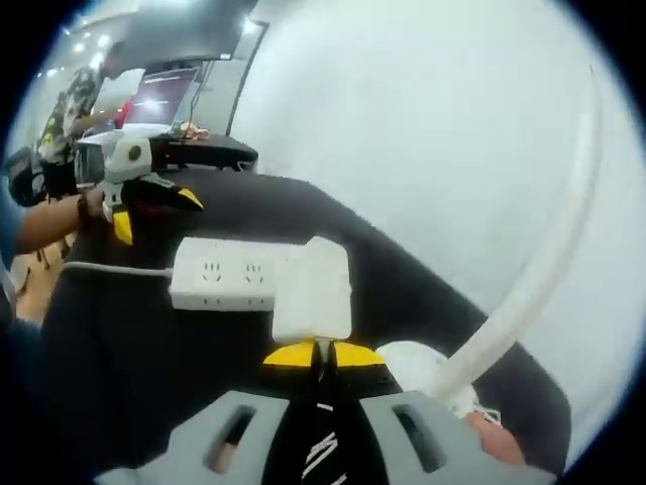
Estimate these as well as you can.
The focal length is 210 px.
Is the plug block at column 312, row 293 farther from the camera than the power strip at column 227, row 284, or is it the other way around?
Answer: power strip
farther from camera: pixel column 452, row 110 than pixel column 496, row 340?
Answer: yep
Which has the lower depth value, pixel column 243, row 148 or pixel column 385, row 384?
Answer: pixel column 385, row 384
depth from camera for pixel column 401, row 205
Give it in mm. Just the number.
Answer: 521
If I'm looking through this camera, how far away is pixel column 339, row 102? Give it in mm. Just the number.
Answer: 672
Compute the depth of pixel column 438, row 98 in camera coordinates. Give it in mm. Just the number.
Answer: 390
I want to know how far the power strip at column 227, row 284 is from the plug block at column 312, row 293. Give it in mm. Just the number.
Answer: 109
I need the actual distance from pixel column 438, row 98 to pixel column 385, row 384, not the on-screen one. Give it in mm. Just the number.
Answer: 596
